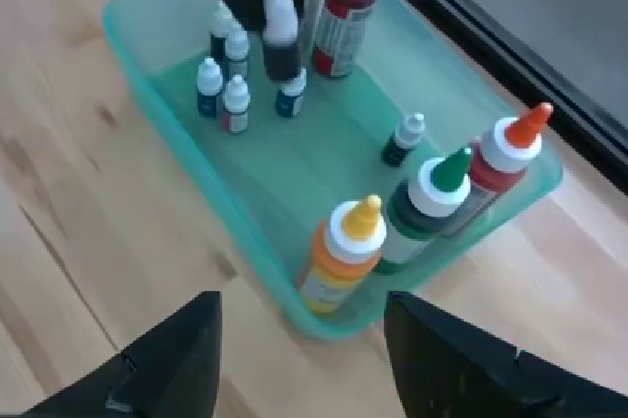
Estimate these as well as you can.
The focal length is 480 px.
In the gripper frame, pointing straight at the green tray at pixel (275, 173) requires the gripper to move down.
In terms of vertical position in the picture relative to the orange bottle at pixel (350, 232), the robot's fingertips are further down.
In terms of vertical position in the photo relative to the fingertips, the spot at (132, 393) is further down.
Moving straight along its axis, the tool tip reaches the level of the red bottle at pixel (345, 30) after 0.27 m.
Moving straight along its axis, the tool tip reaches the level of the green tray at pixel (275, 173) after 0.24 m.
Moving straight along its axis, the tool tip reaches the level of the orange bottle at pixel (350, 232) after 0.10 m.
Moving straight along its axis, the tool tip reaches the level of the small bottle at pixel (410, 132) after 0.22 m.
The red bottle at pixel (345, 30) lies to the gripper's right.
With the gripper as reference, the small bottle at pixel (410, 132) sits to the right.
